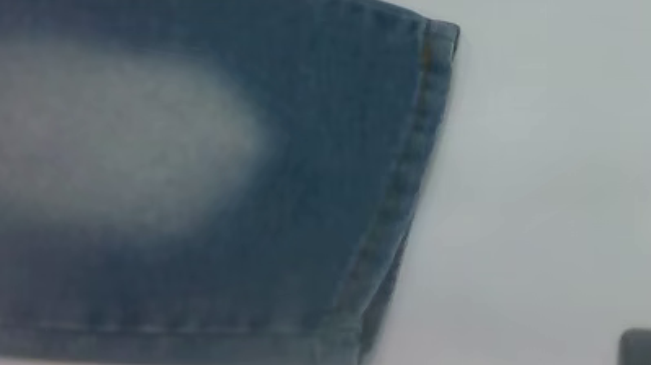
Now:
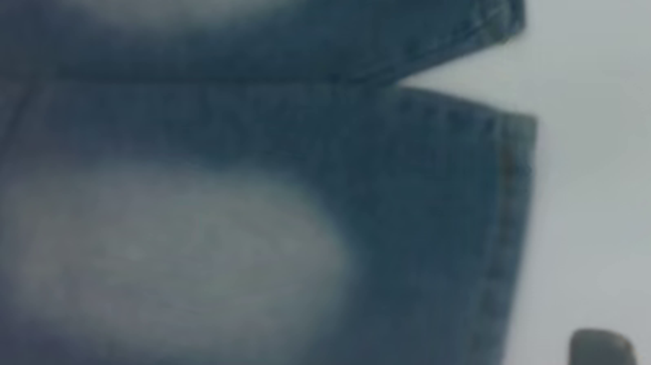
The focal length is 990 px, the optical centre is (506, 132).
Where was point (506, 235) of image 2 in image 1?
[422, 124]
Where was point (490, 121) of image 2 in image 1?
[414, 22]
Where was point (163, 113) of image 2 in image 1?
[89, 2]
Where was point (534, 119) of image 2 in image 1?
[457, 27]
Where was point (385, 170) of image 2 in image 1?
[307, 61]
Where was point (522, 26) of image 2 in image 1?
out of view
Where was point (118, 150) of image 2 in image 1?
[38, 32]
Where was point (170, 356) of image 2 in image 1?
[65, 216]
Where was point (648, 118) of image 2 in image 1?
[568, 34]
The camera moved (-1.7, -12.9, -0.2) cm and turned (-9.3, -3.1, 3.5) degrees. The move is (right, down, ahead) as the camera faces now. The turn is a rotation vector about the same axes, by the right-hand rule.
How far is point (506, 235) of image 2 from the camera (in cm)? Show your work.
Match in image 1: (422, 124)
Lens distortion: small
Without the rotation = (422, 124) rotated by (9.3, 3.1, -3.5) degrees = (470, -34)
Parallax in y = -34 - 235 = -269 px
Pixels from centre = -34 - 132 = -166 px
Depth = (focal length * move down - pixels from centre * move ahead) / parallax = (990 * (-12.9) - (-166) * (-0.2)) / (-269) = (-12771 - 33.2) / (-269) = -12804.2 / (-269) = 47.6 cm
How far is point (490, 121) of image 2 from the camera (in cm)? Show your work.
Match in image 1: (414, 22)
Lens distortion: small
Without the rotation = (414, 22) rotated by (9.3, 3.1, -3.5) degrees = (454, -140)
Parallax in y = -140 - 121 = -261 px
Pixels from centre = -140 - 132 = -272 px
Depth = (focal length * move down - pixels from centre * move ahead) / parallax = (990 * (-12.9) - (-272) * (-0.2)) / (-261) = (-12771 - 54.4) / (-261) = -12825.4 / (-261) = 49.1 cm
